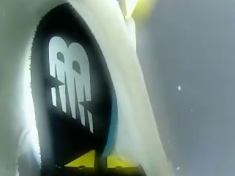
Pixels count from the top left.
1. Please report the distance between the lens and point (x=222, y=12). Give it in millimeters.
approximately 115 mm
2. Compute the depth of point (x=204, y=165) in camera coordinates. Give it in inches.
approximately 5.1 in
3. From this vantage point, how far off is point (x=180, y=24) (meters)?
approximately 0.118 m
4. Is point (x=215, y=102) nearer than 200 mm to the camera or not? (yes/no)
yes
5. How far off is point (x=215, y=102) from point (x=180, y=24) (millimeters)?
approximately 77 mm
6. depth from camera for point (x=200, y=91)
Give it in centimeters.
approximately 12.3 cm
